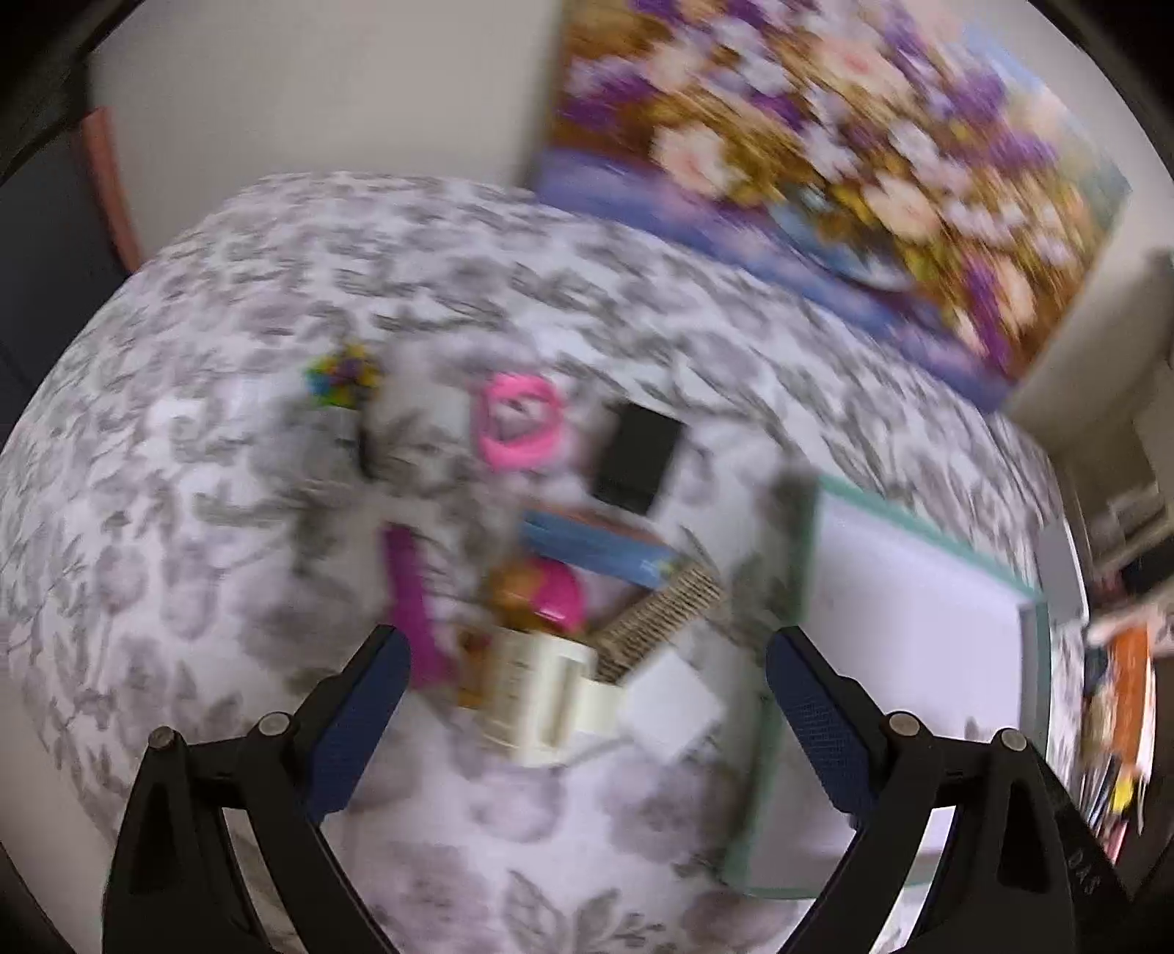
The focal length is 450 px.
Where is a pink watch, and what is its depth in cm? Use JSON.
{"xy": [532, 448], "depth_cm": 24.2}
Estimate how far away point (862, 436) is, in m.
0.310
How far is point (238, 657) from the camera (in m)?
0.174
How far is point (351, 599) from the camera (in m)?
0.202
